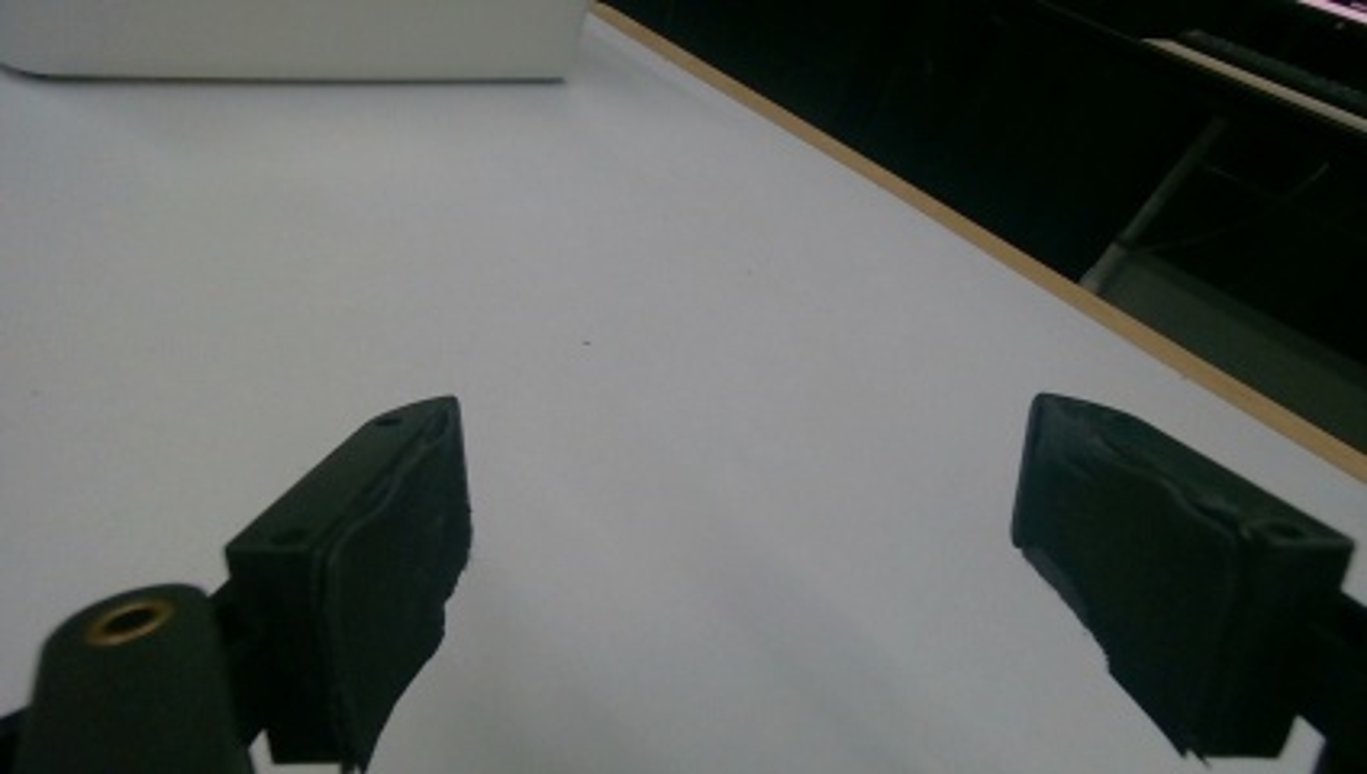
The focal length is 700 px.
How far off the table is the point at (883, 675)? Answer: 0 mm
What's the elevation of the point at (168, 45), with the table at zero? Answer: 18 mm
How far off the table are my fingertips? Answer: 75 mm
